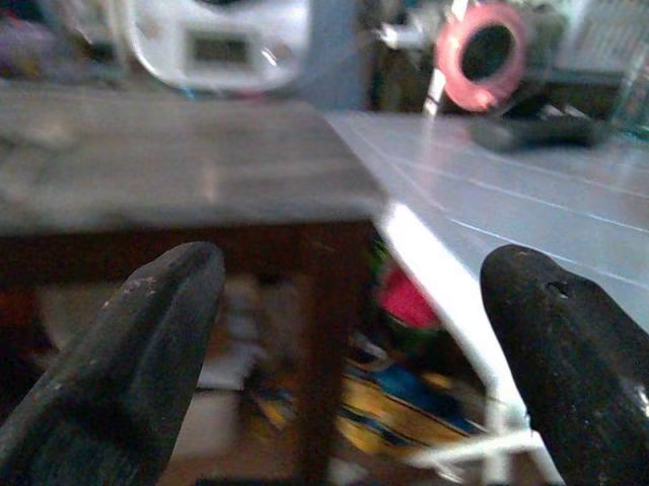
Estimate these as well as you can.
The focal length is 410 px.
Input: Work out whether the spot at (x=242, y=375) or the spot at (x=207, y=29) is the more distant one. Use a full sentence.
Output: Between the spot at (x=242, y=375) and the spot at (x=207, y=29), the one lying at greater depth is the spot at (x=242, y=375).
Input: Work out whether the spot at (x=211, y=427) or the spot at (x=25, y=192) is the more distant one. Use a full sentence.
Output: Between the spot at (x=211, y=427) and the spot at (x=25, y=192), the one lying at greater depth is the spot at (x=211, y=427).
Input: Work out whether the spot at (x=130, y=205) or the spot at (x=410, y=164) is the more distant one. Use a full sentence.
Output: Between the spot at (x=130, y=205) and the spot at (x=410, y=164), the one lying at greater depth is the spot at (x=410, y=164).
